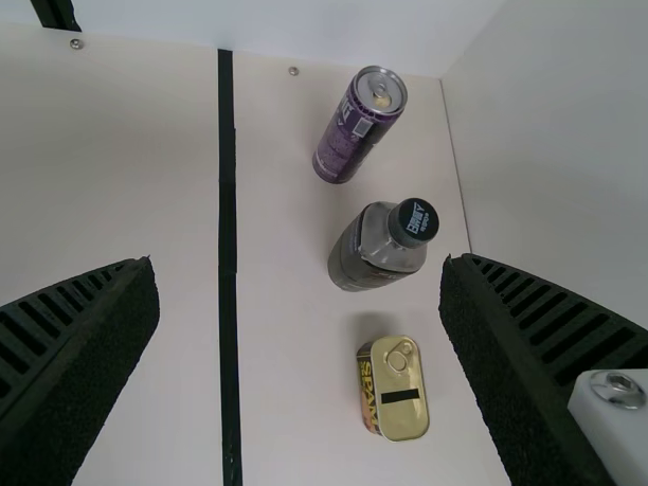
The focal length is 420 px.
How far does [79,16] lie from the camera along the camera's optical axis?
0.464 meters

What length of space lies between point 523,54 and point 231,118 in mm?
345

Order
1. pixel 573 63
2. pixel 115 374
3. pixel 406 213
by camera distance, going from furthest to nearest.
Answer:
1. pixel 573 63
2. pixel 406 213
3. pixel 115 374

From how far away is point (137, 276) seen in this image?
0.326ft

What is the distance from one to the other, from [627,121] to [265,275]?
14.56 inches

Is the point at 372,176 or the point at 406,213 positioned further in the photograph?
the point at 372,176

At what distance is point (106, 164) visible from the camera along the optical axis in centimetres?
44.8

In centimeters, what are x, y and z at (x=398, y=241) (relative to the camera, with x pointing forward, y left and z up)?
(34.6, -6.2, 0.1)

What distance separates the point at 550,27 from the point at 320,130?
27.6 cm

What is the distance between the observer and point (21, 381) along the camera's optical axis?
0.219 ft

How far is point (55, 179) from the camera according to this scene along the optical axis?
0.429 meters

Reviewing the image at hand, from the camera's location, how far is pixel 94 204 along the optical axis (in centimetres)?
43.3

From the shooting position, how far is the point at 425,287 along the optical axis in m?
0.511

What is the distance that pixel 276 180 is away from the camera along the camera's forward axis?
0.497m

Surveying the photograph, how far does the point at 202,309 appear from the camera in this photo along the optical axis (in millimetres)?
431

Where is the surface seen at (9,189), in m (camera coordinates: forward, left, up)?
(0.415, 0.315, 0.054)

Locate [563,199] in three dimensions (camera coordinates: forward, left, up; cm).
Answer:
(41.1, -24.1, 4.4)

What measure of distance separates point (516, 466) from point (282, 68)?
0.553 m

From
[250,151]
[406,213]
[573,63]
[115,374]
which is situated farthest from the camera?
[250,151]

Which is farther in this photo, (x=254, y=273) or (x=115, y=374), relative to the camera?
(x=254, y=273)

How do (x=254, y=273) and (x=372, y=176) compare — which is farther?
(x=372, y=176)

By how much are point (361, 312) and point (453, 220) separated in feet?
0.605

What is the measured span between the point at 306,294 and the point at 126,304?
0.376 m
